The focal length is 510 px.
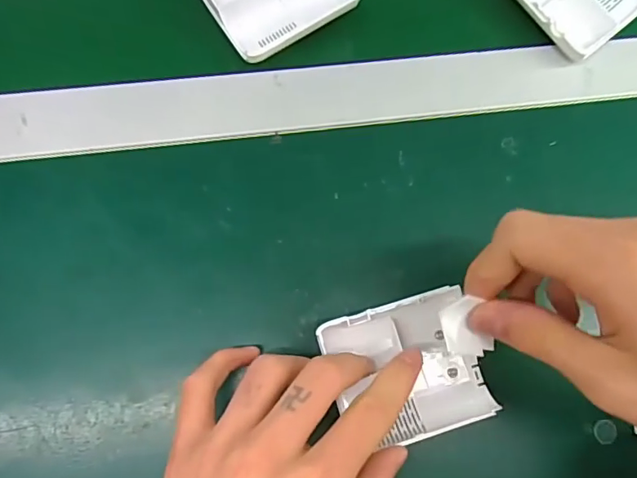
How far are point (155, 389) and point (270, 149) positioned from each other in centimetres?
15.2

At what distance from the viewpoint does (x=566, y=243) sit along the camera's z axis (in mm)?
184

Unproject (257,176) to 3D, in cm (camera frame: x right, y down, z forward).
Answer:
(-3.6, -3.7, 30.7)

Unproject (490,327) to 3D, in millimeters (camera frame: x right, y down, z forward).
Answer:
(74, 38, 215)

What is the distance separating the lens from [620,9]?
0.33m

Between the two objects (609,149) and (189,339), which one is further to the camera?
(609,149)

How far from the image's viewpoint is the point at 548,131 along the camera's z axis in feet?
1.04

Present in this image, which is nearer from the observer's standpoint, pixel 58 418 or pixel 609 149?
pixel 58 418

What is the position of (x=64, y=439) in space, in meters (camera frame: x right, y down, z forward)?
(-0.134, 0.106, 0.269)

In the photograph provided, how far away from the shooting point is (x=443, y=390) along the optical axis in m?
0.27

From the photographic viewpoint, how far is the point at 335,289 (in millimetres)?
296

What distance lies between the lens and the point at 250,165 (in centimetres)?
30.8

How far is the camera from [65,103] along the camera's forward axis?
1.013ft

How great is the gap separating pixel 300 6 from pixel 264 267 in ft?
0.54

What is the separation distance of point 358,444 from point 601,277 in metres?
0.11

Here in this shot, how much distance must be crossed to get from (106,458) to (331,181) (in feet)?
0.64

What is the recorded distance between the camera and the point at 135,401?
274mm

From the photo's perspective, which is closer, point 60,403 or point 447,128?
point 60,403

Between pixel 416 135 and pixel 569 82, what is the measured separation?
10.7 centimetres

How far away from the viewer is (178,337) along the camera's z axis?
0.28m

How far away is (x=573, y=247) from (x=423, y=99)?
167mm
